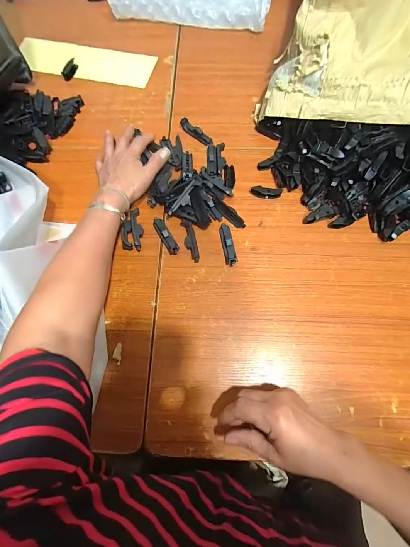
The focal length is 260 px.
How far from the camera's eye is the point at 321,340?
38.3cm

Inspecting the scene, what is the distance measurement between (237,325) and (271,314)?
0.06 metres

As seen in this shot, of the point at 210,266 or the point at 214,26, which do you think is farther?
the point at 214,26

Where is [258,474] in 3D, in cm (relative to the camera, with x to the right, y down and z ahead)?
(9.3, 35.0, 45.6)

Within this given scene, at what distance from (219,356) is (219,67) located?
595mm

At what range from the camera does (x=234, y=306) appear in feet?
1.32

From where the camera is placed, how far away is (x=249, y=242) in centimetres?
43.5

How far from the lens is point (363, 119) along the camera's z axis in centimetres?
41.1

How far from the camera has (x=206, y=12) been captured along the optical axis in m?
0.57

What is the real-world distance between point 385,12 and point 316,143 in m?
0.20

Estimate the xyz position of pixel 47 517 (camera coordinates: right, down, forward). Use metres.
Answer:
(-0.097, 0.150, 0.161)

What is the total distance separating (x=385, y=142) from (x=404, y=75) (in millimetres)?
89

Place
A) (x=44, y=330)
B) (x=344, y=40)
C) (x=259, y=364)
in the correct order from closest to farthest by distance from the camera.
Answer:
(x=44, y=330)
(x=259, y=364)
(x=344, y=40)

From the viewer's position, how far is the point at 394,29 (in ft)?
1.36

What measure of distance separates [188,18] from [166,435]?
2.703 feet

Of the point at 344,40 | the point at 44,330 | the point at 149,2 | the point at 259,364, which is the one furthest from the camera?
the point at 149,2

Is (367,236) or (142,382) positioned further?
(367,236)

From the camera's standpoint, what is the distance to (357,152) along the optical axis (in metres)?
0.43

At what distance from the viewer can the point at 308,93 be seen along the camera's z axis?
0.44 metres

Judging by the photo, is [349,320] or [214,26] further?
[214,26]

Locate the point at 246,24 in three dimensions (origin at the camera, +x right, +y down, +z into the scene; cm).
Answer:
(9.1, -54.7, 57.5)

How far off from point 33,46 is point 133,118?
327mm

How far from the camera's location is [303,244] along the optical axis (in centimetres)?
43.2
